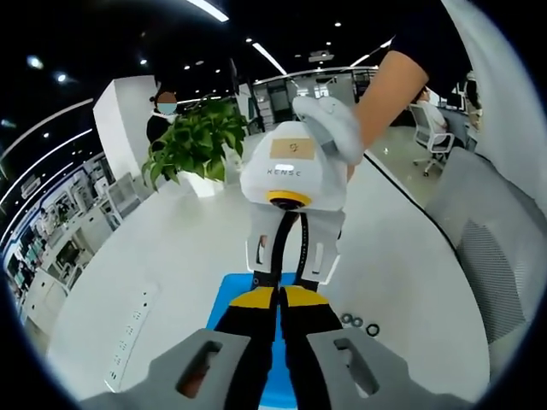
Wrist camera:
the washers @ (x=359, y=323) z distance from camera (inches):
6.9
the spot at (x=413, y=123) observed depth (inches):
137.6
camera-to-spot at (x=136, y=141) distance (inches):
83.6
range to the spot at (x=338, y=142) (inches):
3.8
deeper of the spot at (x=271, y=145) and the spot at (x=241, y=243):
spot at (x=241, y=243)
the spot at (x=126, y=188) depth estimate (inches):
69.5
